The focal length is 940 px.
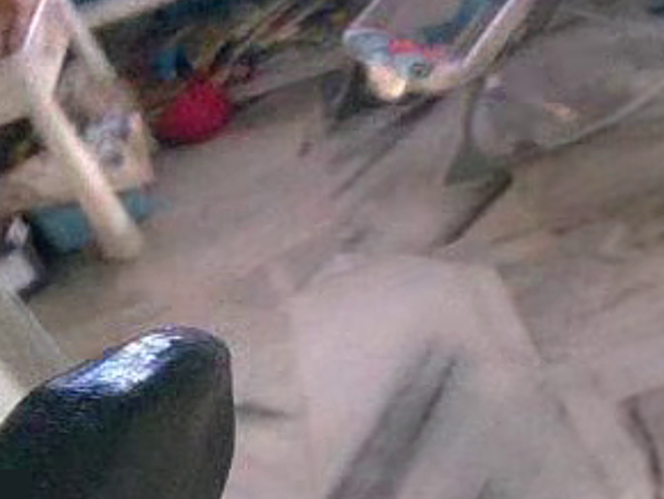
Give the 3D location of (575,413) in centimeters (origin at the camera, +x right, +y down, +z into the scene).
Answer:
(29.4, 19.8, 109.5)

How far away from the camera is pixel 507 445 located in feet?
3.601

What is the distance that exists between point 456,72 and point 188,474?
55.54 inches

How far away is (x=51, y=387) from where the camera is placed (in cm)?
8.4

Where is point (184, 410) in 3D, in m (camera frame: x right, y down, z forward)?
(-0.014, 0.015, 0.090)

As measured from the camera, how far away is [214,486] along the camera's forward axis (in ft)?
0.339

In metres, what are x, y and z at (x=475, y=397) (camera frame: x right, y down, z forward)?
(0.184, 0.189, 1.181)

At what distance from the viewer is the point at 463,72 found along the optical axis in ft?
4.771

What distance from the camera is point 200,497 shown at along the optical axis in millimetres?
97

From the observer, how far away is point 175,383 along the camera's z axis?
0.089 metres

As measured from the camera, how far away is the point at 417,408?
120.1 centimetres

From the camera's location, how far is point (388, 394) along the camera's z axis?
4.087ft

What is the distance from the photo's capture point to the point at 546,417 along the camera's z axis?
110.7 cm
